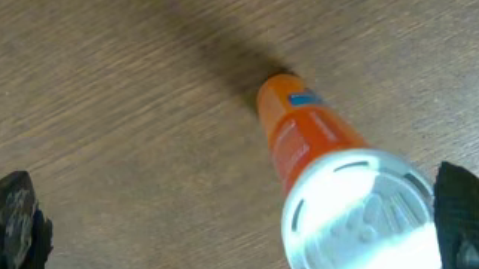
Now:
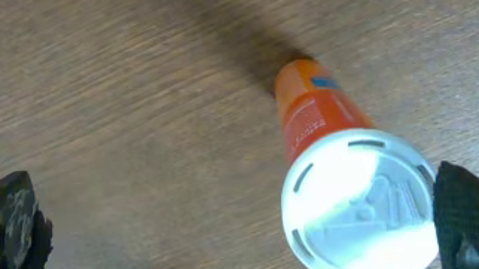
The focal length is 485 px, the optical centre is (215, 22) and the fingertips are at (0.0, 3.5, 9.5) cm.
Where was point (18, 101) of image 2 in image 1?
out of view
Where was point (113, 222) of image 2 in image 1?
[101, 240]
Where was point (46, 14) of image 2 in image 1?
[24, 35]
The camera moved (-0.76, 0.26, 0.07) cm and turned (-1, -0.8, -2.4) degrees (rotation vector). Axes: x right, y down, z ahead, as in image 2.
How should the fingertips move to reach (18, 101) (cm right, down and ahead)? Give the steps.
In image 1: out of view, so can't triangulate
Depth ≈ 25.7 cm
Right of the camera = (x − centre x) × depth / focal length = (18 − 215) × 25.7 / 485 = -10.4 cm
Down from the camera = (y − centre y) × depth / focal length = (101 − 22) × 25.7 / 485 = 4.2 cm
From the fingertips = (right, down, depth) − fingertips = (-10.4, 4.2, 25.7) − (0.0, 3.5, 9.5) = (-10.4, 0.7, 16.2) cm
If I closed now, would that point be between the fingertips? no
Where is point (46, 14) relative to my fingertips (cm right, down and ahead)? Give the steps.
In image 1: (24, 35)
Lens distortion: small, but the parallax is too slight for a reliable depth
Depth ≈ 25.2 cm
Right of the camera = (x − centre x) × depth / focal length = (46 − 215) × 25.2 / 485 = -8.8 cm
Down from the camera = (y − centre y) × depth / focal length = (14 − 22) × 25.2 / 485 = -0.4 cm
From the fingertips = (right, down, depth) − fingertips = (-8.8, -0.4, 25.2) − (0.0, 3.5, 9.5) = (-8.8, -3.9, 15.7) cm
If I closed now, would that point be between the fingertips? no
